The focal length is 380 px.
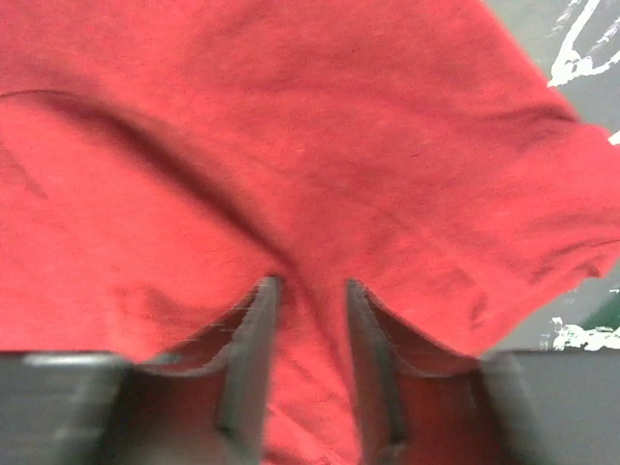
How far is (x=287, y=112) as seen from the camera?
13.6 cm

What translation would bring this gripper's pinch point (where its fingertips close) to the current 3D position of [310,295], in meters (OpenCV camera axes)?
(0.000, 0.007, 0.019)

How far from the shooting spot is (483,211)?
0.555ft

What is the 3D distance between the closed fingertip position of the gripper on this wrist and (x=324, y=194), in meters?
0.037

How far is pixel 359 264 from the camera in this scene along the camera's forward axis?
16.7 centimetres

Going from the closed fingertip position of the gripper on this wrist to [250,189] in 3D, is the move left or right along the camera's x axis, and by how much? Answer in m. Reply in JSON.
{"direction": "left", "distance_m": 0.022}

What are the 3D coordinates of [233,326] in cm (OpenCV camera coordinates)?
(-2.0, 2.3, 9.5)

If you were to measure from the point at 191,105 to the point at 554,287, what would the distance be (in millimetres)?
194

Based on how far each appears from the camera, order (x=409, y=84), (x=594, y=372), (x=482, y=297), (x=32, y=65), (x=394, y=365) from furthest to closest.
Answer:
(x=482, y=297)
(x=409, y=84)
(x=32, y=65)
(x=394, y=365)
(x=594, y=372)

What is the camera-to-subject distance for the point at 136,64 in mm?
120

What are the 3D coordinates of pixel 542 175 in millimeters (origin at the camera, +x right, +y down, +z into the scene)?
(102, -27, 167)

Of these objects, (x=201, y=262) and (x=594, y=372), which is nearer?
(x=594, y=372)

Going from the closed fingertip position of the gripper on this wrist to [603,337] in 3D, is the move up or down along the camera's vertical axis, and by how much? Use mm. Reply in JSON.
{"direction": "down", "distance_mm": 43}

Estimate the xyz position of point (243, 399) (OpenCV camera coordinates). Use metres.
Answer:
(-0.014, 0.033, 0.076)

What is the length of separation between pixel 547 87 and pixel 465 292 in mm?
96

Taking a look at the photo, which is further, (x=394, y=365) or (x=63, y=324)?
(x=63, y=324)

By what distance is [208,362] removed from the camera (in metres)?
0.071

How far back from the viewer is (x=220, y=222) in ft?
0.475

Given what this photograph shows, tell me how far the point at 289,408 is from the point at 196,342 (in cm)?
12.1

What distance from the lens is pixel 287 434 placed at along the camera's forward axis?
19.6cm

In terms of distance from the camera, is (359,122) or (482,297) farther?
(482,297)

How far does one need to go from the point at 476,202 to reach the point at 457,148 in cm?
2.7

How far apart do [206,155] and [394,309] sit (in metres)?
0.110

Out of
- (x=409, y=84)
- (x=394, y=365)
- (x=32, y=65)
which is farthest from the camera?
(x=409, y=84)

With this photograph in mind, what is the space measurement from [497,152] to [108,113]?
150 millimetres

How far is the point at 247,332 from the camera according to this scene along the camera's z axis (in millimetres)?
91

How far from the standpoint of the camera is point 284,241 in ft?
0.504
